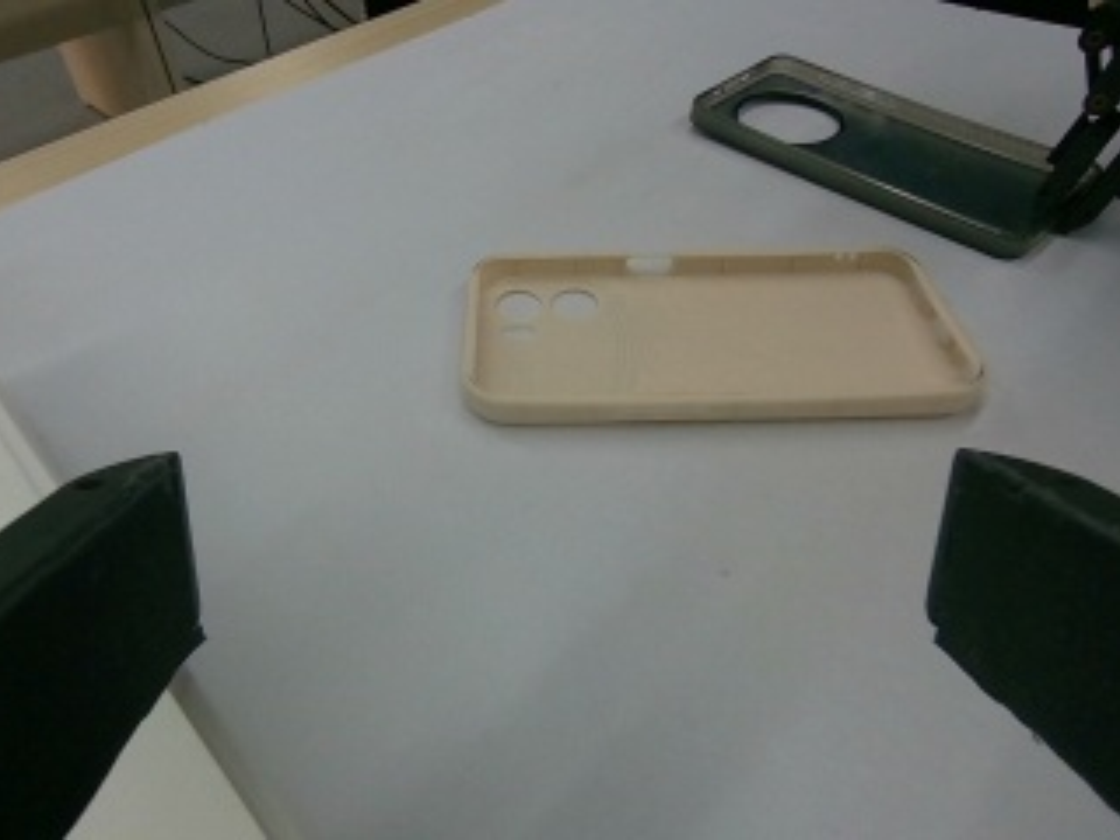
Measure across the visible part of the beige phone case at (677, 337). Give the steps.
True span ≈ 17.4 cm
Edges: (466, 340), (963, 334)
Span in the image = √((963 - 466)² + (340 - 334)²) = 497 px
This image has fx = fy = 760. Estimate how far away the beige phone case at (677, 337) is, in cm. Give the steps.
Depth = focal length · true span / span in the image = 760 · 17.4 / 497 = 26.6 cm
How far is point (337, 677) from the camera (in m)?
0.192
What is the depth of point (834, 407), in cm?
24.5
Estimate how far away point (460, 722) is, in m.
0.183
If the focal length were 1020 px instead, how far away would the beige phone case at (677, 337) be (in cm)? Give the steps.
Depth = focal length · true span / span in the image = 1020 · 17.4 / 497 = 35.7 cm
